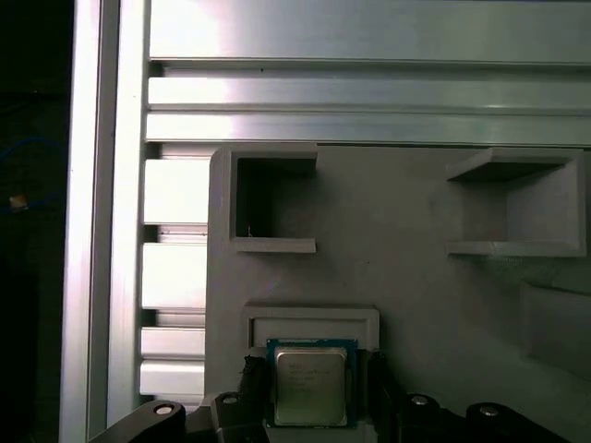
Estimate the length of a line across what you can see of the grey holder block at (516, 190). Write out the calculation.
Actual size ≈ 4.0 cm
Edge pixels: (516, 149), (516, 255)
Apparent size = 255 − 149 = 106 px
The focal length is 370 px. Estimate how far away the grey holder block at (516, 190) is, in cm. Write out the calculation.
Depth = focal length × actual size ÷ apparent size = 370 × 4.0 ÷ 106 = 14.0 cm
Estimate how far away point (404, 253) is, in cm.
16.5
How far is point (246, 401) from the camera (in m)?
0.109
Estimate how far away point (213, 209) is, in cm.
16.8
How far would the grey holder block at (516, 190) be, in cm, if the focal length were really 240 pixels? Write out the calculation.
Depth = focal length × actual size ÷ apparent size = 240 × 4.0 ÷ 106 = 9.1 cm
